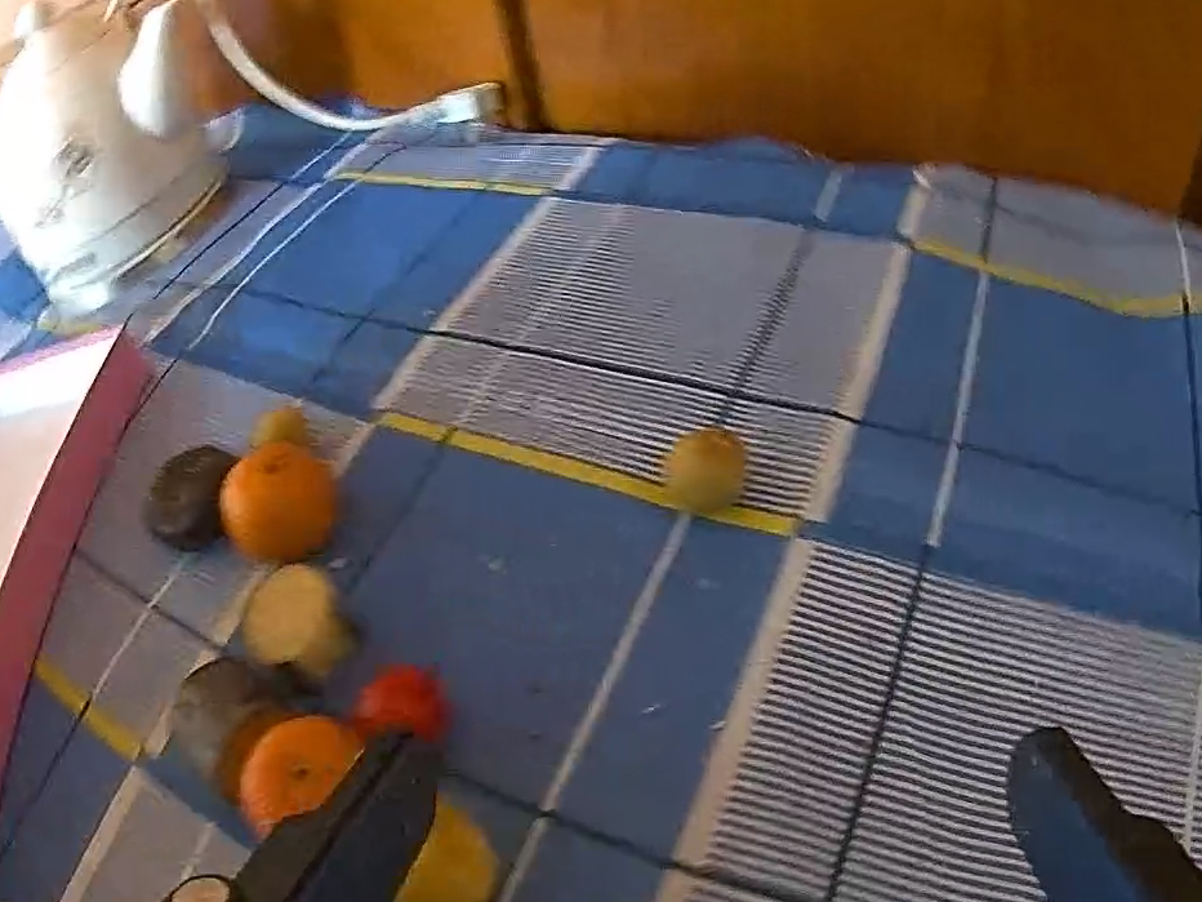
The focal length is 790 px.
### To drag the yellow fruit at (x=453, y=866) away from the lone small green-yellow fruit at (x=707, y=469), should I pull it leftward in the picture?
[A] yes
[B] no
[A]

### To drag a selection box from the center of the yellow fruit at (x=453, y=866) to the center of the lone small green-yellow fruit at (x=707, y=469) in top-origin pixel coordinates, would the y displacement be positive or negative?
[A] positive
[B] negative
[B]

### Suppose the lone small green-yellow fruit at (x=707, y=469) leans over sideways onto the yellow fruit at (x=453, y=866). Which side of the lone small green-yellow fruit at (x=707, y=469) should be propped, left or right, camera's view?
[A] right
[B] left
[B]

